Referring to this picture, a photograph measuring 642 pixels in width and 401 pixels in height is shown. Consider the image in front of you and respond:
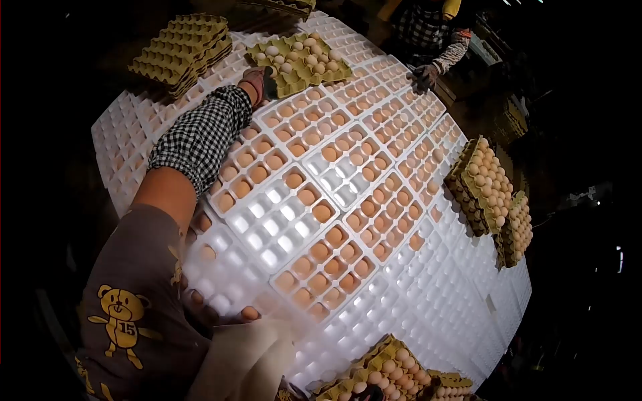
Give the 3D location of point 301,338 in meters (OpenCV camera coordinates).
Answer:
(-0.039, 0.358, 0.441)

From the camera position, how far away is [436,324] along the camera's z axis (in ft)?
1.72

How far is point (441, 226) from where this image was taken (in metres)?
0.60

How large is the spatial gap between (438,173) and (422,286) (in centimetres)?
38.9

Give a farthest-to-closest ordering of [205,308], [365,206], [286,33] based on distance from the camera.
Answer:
[286,33] > [365,206] > [205,308]

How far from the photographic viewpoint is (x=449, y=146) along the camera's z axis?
688 millimetres

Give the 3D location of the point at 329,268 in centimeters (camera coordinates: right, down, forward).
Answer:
(3.4, 17.8, 51.9)

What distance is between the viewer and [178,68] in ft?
1.34

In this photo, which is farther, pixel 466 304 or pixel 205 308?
pixel 466 304

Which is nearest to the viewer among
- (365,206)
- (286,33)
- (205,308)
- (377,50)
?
(205,308)

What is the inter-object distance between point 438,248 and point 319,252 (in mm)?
402

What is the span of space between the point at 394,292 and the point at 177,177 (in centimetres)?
57.5

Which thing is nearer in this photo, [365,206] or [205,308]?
[205,308]

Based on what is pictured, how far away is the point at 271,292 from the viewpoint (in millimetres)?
453

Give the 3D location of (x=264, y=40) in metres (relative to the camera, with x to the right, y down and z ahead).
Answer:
(-0.206, -0.632, 0.605)

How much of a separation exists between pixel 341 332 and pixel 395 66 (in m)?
1.00

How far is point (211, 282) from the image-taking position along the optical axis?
441 millimetres

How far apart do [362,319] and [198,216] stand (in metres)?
0.52

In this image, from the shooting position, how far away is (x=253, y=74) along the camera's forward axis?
35.8 centimetres

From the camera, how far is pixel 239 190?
0.51 meters

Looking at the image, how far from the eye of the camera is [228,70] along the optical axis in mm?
546

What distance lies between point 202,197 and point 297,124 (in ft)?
1.12

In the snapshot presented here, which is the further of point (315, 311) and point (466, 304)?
point (466, 304)
